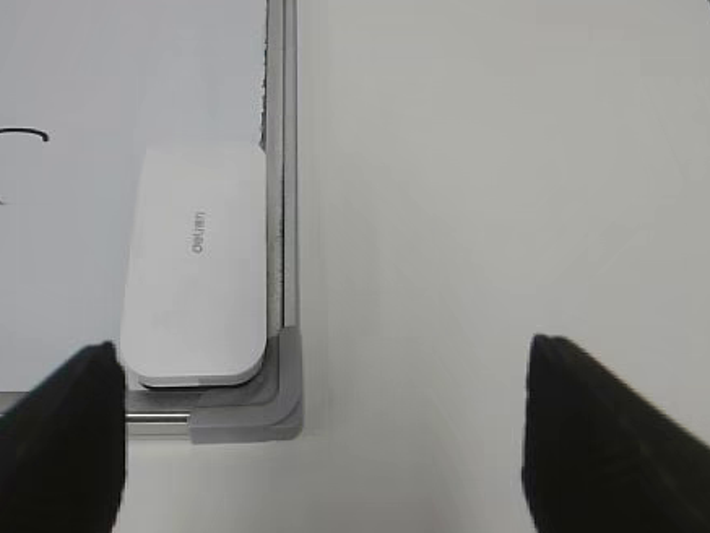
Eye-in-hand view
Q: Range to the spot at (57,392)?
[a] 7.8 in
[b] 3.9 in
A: [b]
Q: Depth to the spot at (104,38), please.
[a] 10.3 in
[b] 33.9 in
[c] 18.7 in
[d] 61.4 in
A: [c]
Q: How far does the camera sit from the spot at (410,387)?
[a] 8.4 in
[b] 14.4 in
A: [b]
